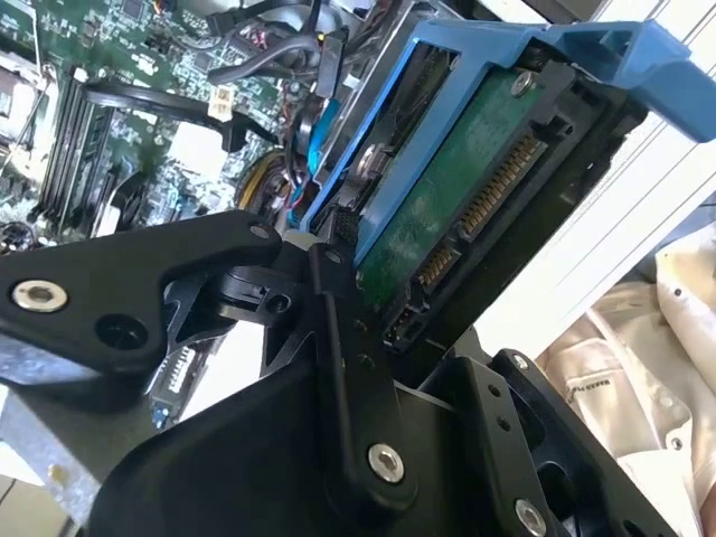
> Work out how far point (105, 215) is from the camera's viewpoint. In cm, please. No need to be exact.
The camera is 34 cm from point (105, 215).
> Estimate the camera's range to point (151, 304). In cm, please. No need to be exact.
Roughly 7 cm from the viewpoint.
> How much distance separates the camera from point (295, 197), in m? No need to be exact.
Approximately 0.32 m.
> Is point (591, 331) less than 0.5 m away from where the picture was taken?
No.
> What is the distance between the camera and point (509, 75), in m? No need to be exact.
Approximately 0.10 m.
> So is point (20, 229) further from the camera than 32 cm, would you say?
Yes.
